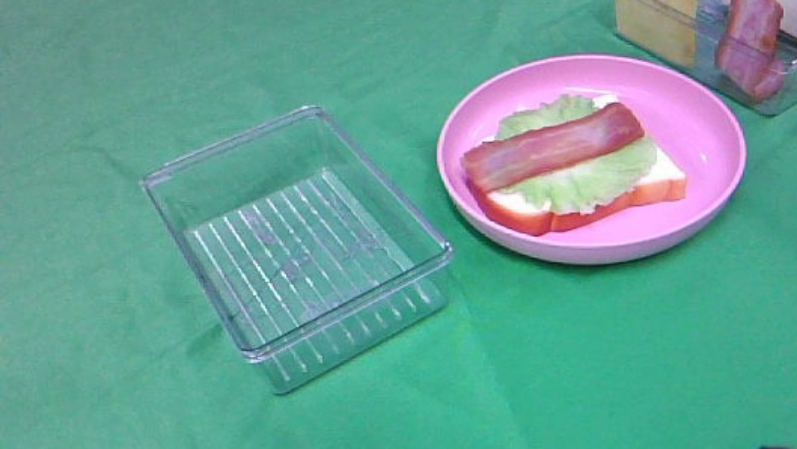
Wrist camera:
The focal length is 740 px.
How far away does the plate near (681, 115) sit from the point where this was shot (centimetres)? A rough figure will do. 56 cm
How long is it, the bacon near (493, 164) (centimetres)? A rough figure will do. 13 cm
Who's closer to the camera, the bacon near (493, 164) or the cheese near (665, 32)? The bacon
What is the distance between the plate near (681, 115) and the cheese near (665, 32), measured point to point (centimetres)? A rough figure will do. 10 cm
